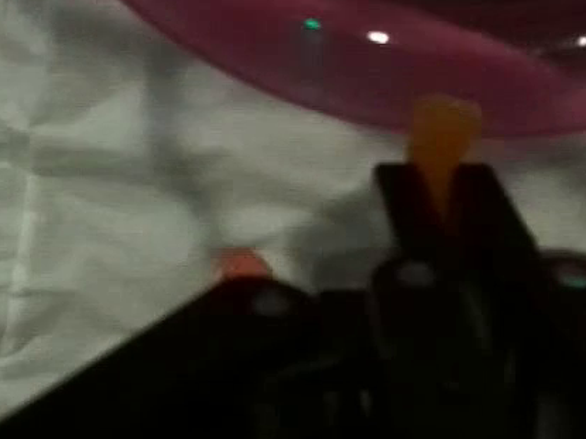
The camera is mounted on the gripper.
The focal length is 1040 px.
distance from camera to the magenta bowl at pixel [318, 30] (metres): 0.200
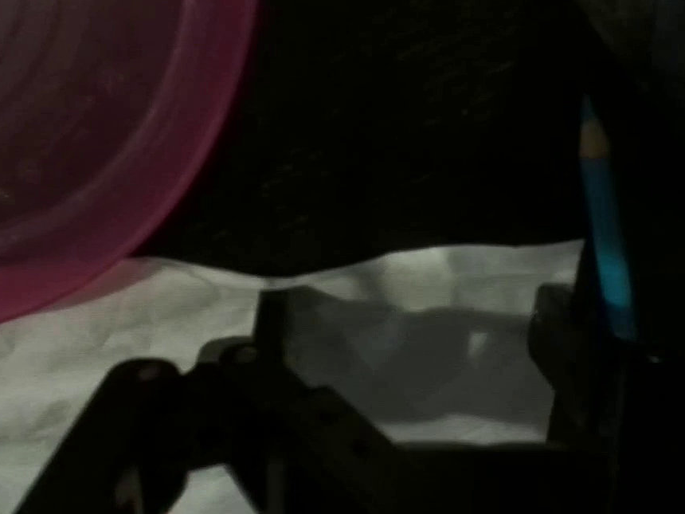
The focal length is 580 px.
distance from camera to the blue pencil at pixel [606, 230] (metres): 0.158
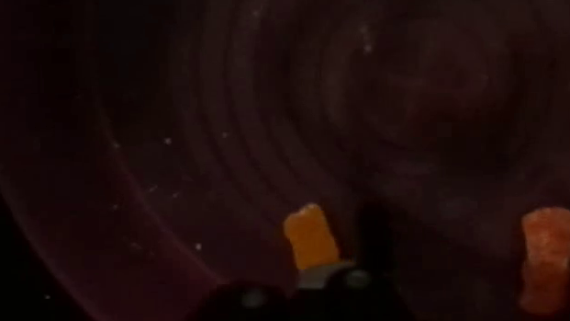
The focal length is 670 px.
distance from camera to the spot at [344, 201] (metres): 0.166
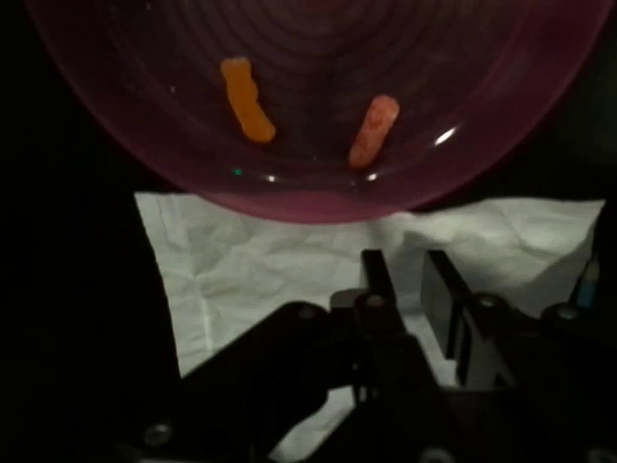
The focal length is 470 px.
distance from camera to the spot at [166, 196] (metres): 0.212
